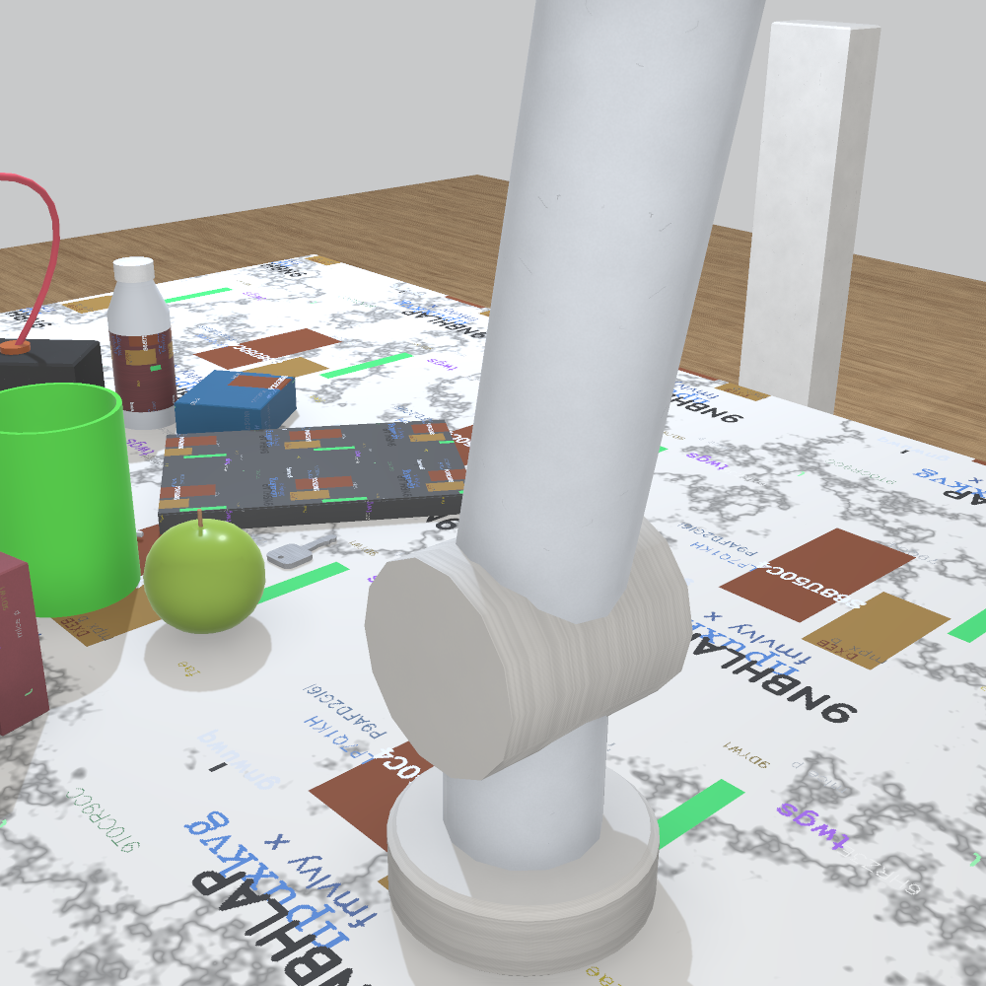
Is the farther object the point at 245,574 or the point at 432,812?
the point at 245,574

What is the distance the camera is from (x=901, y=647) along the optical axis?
748 mm

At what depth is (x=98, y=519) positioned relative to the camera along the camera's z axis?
759 mm

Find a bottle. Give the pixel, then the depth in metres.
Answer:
(141, 346), 1.019 metres

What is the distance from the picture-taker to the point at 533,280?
40.8 centimetres

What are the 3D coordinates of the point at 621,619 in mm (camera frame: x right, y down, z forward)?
(47, 47, 483)

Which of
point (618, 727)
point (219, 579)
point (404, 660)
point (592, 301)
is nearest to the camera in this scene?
point (592, 301)

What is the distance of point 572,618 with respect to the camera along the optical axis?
1.538 ft

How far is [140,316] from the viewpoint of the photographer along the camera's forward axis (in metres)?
1.010

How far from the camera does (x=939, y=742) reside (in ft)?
2.171

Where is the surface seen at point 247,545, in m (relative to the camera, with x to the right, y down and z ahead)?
(-0.138, 0.030, 0.740)

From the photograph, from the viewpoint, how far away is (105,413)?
0.797 m

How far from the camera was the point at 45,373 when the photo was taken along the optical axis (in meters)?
1.043

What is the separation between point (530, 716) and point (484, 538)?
64mm

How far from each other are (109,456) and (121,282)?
0.980ft

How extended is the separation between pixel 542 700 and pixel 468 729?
3.2 centimetres

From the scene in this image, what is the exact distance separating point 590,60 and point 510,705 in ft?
0.697

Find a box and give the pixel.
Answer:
(236, 402)

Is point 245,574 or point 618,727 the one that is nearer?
point 618,727
